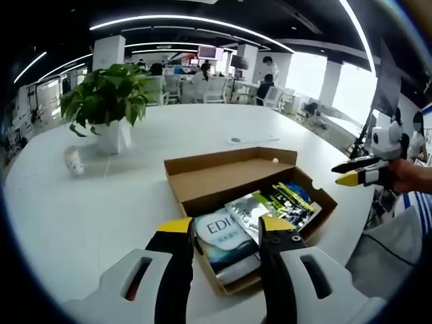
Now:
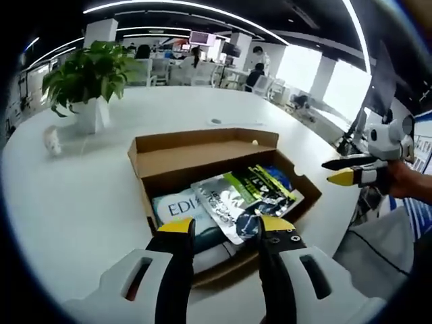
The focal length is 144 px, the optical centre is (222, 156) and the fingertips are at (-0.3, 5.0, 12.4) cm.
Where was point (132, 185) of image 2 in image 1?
[166, 207]
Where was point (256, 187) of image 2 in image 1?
[280, 203]
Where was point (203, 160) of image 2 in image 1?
[233, 182]
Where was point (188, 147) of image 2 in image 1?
[214, 168]
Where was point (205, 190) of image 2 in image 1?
[238, 209]
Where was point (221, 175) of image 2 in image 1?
[249, 195]
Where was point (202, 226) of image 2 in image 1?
[238, 240]
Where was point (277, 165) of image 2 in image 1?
[297, 181]
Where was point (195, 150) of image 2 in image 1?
[222, 172]
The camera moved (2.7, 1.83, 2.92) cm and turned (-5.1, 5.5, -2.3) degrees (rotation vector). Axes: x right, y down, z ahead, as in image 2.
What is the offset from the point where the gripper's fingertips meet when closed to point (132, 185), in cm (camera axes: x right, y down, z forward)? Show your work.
In image 1: (166, 207)
Lens distortion: too large to triangulate
Depth ≈ 25.1 cm
Right of the camera ≈ -18.6 cm
Down from the camera ≈ 5.9 cm
From the fingertips = (right, down, depth) - fingertips = (-18.6, 5.9, 25.1) - (-0.3, 5.0, 12.4) = (-18.3, 0.9, 12.7) cm
Between the fingers? no
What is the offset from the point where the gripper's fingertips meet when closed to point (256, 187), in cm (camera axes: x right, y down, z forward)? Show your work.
In image 1: (280, 203)
Lens distortion: small
Without the rotation = (280, 203) rotated by (5.1, -5.5, 2.3) degrees = (262, 190)
Parallax in x = 262 - 256 = 6 px, too small to triangulate
Depth ≈ 24.3 cm
Right of the camera ≈ 5.9 cm
Down from the camera ≈ 5.4 cm
From the fingertips = (right, down, depth) - fingertips = (5.9, 5.4, 24.3) - (-0.3, 5.0, 12.4) = (6.2, 0.4, 11.9) cm
Between the fingers? no
